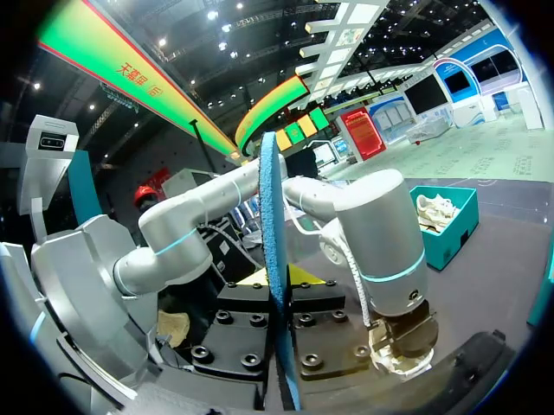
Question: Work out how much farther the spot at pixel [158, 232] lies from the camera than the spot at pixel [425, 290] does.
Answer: 0.5 feet

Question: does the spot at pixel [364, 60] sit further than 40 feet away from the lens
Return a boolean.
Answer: false

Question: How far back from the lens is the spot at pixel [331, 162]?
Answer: 26.1 feet

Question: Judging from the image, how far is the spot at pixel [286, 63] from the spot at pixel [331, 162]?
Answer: 15.6 feet

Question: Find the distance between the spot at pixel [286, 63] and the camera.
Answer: 19.2 feet

